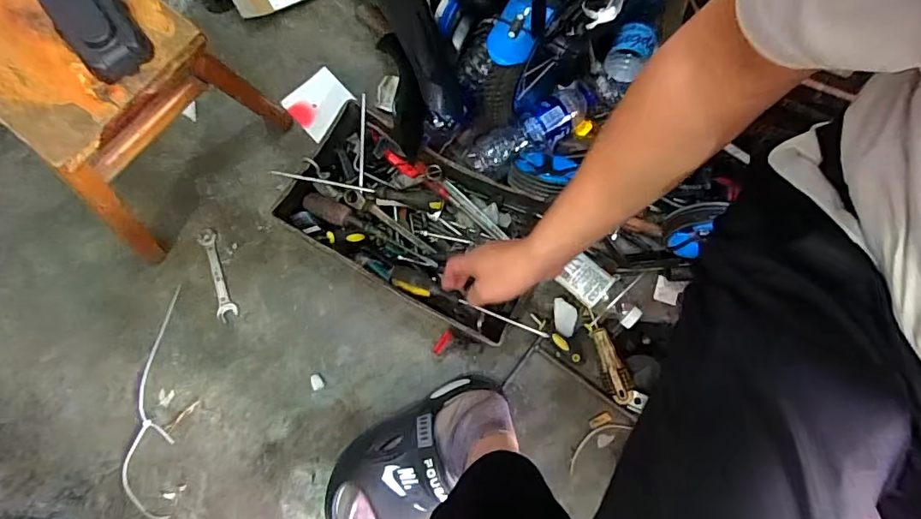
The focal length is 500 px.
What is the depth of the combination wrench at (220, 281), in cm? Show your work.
Edges: (203, 229), (229, 319)
Physical size across the view ~ 14.1 cm
Apparent size = sqrt((229 - 203)**2 + (319 - 229)**2) = 94 px
Distance from the camera = focal length * physical size / apparent size = 500 * 14.1 / 94 = 75.0 cm
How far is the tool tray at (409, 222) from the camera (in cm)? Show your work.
Edges: (310, 159), (546, 338)
Physical size across the view ~ 43.4 cm
Apparent size = sqrt((546 - 310)**2 + (338 - 159)**2) = 296 px
Distance from the camera = focal length * physical size / apparent size = 500 * 43.4 / 296 = 73.3 cm
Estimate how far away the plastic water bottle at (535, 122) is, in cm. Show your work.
Edges: (472, 168), (612, 82)
Physical size across the view ~ 24.0 cm
Apparent size = sqrt((612 - 472)**2 + (168 - 82)**2) = 164 px
Distance from the camera = focal length * physical size / apparent size = 500 * 24.0 / 164 = 73.2 cm
